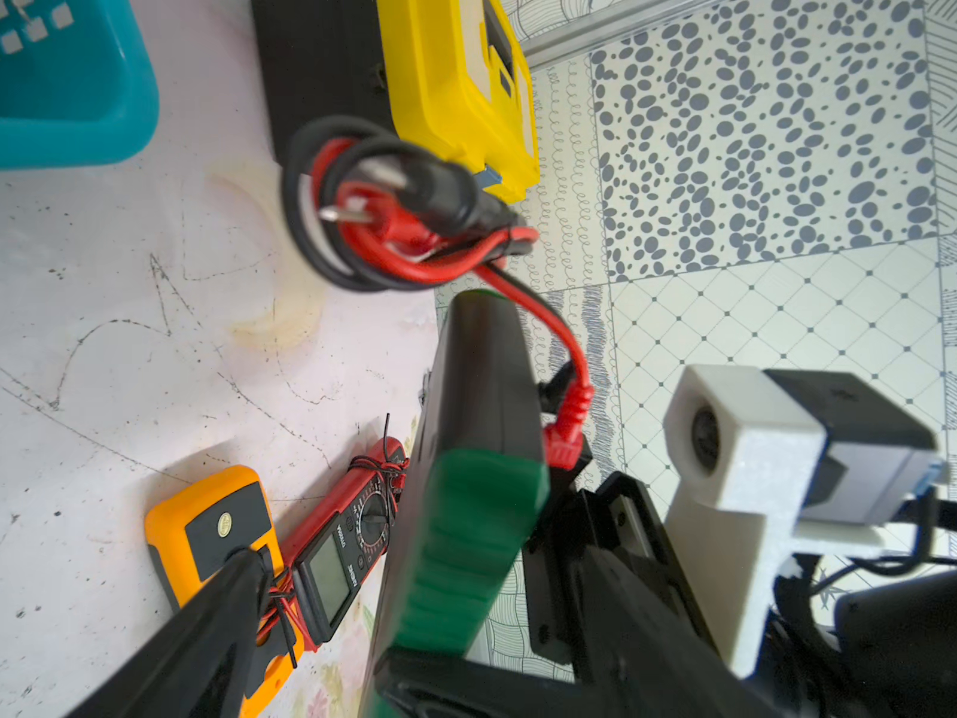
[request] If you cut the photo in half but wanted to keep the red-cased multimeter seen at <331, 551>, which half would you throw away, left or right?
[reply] right
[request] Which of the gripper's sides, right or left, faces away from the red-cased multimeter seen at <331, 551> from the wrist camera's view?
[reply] right
